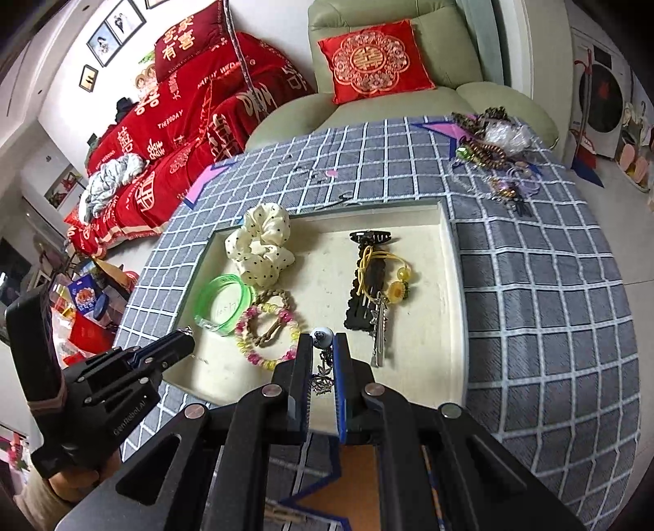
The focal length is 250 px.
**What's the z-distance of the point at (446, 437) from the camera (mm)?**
around 55 mm

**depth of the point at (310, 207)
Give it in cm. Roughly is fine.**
around 33 cm

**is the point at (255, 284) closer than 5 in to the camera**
no

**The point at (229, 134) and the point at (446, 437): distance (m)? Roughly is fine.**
around 1.07 m

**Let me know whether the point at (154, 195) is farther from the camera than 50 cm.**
yes

